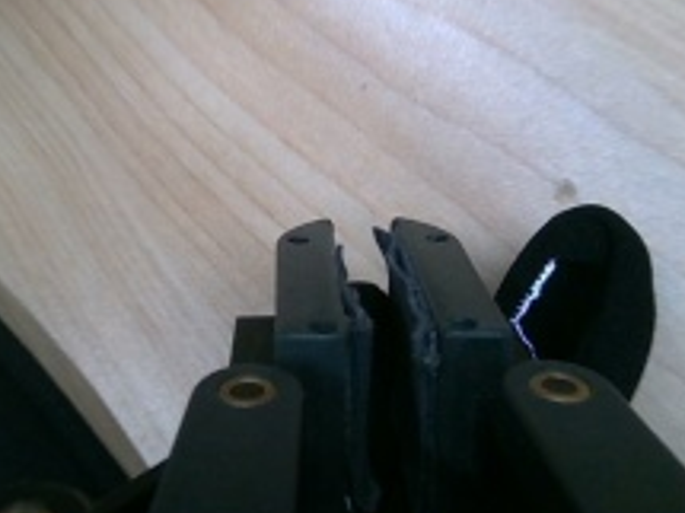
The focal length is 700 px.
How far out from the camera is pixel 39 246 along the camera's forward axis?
5.06 inches

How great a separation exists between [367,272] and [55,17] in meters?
0.084

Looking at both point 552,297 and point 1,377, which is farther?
point 1,377

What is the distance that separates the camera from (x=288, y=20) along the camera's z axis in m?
0.133

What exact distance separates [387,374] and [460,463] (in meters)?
0.016

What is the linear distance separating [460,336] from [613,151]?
2.64 inches

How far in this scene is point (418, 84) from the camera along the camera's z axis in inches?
5.10

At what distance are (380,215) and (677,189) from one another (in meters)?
0.052

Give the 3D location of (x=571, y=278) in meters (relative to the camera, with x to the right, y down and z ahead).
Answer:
(0.031, 0.003, 0.096)

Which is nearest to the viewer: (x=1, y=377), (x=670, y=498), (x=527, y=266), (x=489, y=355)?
(x=670, y=498)

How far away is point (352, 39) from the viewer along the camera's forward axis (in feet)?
0.431

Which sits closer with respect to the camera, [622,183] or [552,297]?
[552,297]

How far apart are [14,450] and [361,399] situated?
67 millimetres

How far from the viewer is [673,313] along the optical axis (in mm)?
121

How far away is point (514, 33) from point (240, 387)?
0.298 feet

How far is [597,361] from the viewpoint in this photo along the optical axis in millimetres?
94

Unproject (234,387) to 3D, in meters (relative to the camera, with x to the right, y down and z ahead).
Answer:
(-0.011, 0.013, 0.071)

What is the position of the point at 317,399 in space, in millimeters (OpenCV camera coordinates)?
(-3, 16, 78)

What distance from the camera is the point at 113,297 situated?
0.414 feet

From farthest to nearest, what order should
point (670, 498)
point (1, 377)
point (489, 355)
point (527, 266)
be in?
point (1, 377)
point (527, 266)
point (489, 355)
point (670, 498)

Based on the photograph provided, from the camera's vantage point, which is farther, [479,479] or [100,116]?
[100,116]

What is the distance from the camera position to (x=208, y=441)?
0.206ft

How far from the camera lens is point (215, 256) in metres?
0.126
